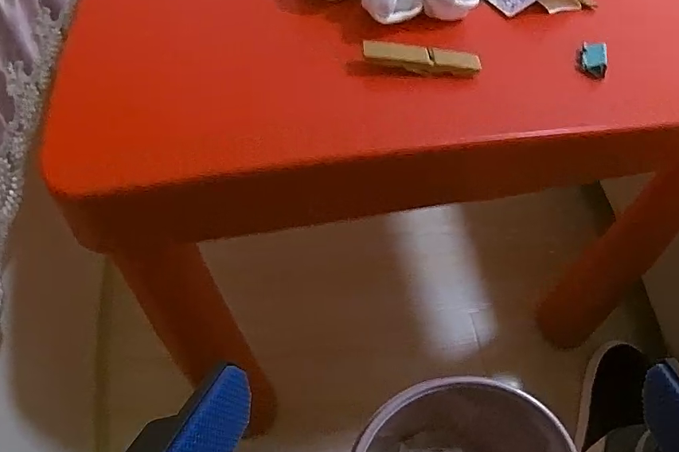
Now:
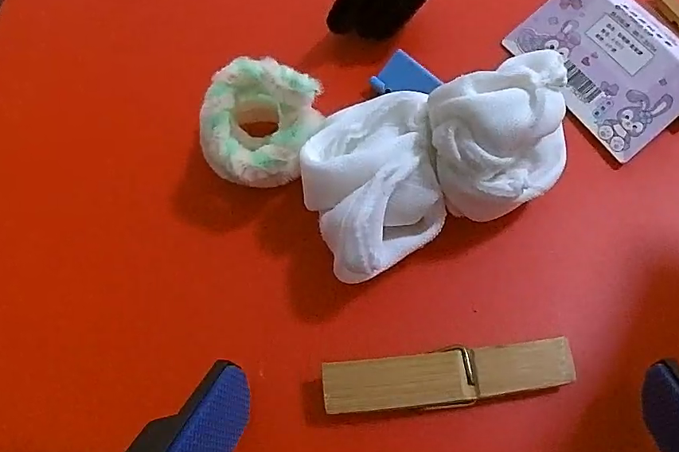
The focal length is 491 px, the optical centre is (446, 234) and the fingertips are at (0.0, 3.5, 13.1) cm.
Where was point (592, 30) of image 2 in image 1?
out of view
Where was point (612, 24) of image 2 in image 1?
out of view
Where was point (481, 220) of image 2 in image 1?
[437, 17]
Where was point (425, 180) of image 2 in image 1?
out of view
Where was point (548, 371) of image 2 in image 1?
[468, 63]
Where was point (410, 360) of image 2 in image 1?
[403, 46]
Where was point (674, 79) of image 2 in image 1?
out of view
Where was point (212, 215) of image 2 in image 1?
[301, 10]
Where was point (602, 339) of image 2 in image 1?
[493, 73]
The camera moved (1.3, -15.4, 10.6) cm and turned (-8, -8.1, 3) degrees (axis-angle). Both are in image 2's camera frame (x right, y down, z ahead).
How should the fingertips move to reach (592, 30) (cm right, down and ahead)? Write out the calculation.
In image 1: out of view, so can't triangulate
Depth ≈ 15.4 cm
Right of the camera ≈ 5.1 cm
Down from the camera ≈ -7.1 cm
From the fingertips = (right, down, depth) − fingertips = (5.1, -7.1, 15.4) − (0.0, 3.5, 13.1) = (5.1, -10.6, 2.3) cm
Between the fingers? no
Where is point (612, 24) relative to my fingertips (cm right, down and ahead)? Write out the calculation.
In image 1: out of view, so can't triangulate
Depth ≈ 15.1 cm
Right of the camera ≈ 5.7 cm
Down from the camera ≈ -7.3 cm
From the fingertips = (right, down, depth) − fingertips = (5.7, -7.3, 15.1) − (0.0, 3.5, 13.1) = (5.7, -10.8, 2.0) cm
Between the fingers? no
